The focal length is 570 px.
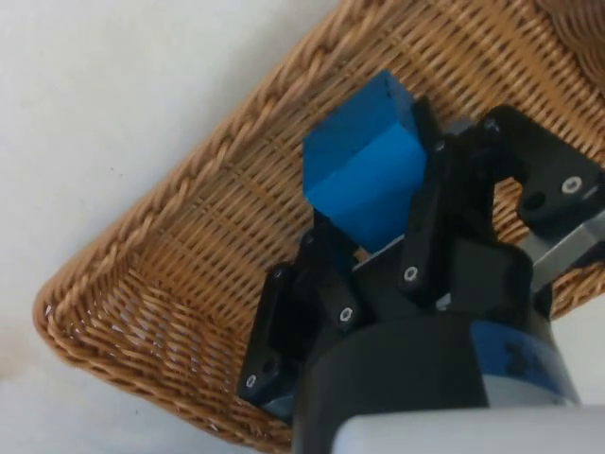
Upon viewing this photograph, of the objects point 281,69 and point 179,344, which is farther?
point 179,344

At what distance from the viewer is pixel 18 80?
0.27m

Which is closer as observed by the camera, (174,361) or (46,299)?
(46,299)

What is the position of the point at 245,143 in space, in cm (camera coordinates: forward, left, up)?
(22.9, 2.4, 3.7)

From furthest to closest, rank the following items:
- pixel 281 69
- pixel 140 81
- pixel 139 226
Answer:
pixel 140 81, pixel 139 226, pixel 281 69

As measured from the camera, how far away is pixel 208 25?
0.852ft

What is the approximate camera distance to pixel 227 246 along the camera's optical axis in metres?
0.32

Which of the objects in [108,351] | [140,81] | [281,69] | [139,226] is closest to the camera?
[281,69]

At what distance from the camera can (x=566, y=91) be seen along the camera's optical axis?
27.5 cm

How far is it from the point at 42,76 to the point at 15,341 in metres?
0.18

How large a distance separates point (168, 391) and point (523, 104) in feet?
0.77

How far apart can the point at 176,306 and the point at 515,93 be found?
21.5cm

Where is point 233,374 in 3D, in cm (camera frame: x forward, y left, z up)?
(34.7, 4.3, -8.2)

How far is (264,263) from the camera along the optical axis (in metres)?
0.32

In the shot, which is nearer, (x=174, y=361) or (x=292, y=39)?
(x=292, y=39)

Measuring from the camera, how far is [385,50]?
26.1 cm

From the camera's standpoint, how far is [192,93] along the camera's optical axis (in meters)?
0.28

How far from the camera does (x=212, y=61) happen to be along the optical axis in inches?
10.61

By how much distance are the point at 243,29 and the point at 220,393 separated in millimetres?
201

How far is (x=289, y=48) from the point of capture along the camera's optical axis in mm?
267

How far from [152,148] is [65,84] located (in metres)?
0.05

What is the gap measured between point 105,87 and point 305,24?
0.10 metres

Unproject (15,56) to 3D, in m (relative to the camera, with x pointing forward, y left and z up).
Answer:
(0.266, 0.132, 0.083)
